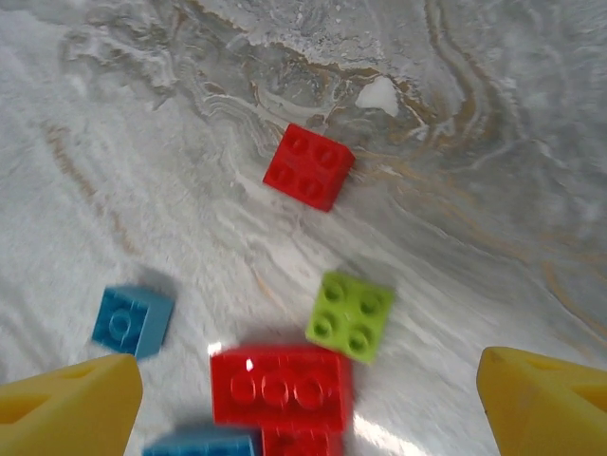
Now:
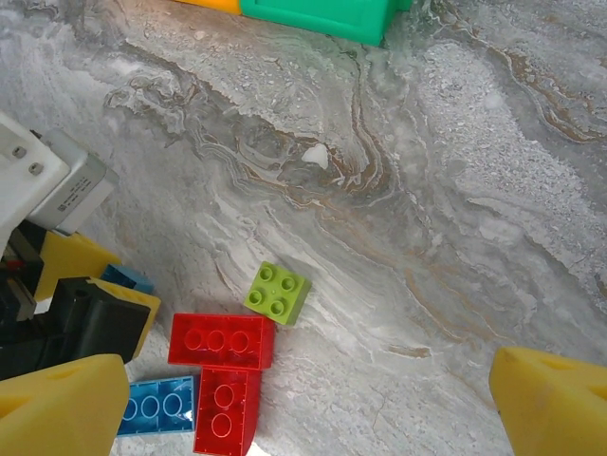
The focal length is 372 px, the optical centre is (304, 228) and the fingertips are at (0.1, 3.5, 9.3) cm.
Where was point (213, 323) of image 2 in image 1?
[267, 366]
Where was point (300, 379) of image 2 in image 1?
[396, 424]
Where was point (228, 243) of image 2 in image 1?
[265, 241]
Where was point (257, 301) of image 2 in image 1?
[326, 333]
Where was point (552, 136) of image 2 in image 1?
out of view
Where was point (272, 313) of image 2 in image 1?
[351, 350]
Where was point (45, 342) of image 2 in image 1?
out of view
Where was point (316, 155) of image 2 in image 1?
[377, 95]
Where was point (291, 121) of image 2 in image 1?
[331, 45]
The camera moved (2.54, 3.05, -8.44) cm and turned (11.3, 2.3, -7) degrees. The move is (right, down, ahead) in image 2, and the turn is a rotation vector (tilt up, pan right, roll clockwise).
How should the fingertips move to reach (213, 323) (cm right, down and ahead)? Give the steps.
Match in image 1: (267, 366)
Lens distortion: small
Corrected for the turn = (267, 366) rotated by (-11.3, -2.3, 7) degrees = (224, 451)
Parallax in y = 451 − 323 = 128 px
Pixels from centre = 451 − 228 = 223 px
Depth = (focal length × move down − pixels from centre × move ahead) / parallax = (372 × 3.05 − 223 × (-8.44)) / 128 = (1134.6 − (-1882.12)) / 128 = 3016.72 / 128 = 23.6 cm
Right of the camera = (x − centre x) × depth / focal length = (213 − 304) × 23.6 / 372 = -5.8 cm
Down from the camera = (y − centre y) × depth / focal length = (323 − 228) × 23.6 / 372 = 6.0 cm
Offset = (right, down, depth) − fingertips = (-5.8, 6.0, 23.6) − (0.1, 3.5, 9.3) = (-5.9, 2.5, 14.3) cm
Would the fingertips close on that exact spot? no
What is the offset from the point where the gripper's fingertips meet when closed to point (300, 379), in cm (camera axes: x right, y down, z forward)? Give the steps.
Match in image 1: (396, 424)
Lens distortion: small
Corrected for the turn = (396, 424) rotated by (-11.3, -2.3, 7) degrees = (360, 539)
Parallax in y = 539 − 379 = 160 px
Pixels from centre = 539 − 228 = 311 px
Depth = (focal length × move down − pixels from centre × move ahead) / parallax = (372 × 3.05 − 311 × (-8.44)) / 160 = (1134.6 − (-2624.84)) / 160 = 3759.44 / 160 = 23.5 cm
Right of the camera = (x − centre x) × depth / focal length = (300 − 304) × 23.5 / 372 = -0.3 cm
Down from the camera = (y − centre y) × depth / focal length = (379 − 228) × 23.5 / 372 = 9.5 cm
Offset = (right, down, depth) − fingertips = (-0.3, 9.5, 23.5) − (0.1, 3.5, 9.3) = (-0.4, 6.0, 14.2) cm
Would the fingertips close on that exact spot? no
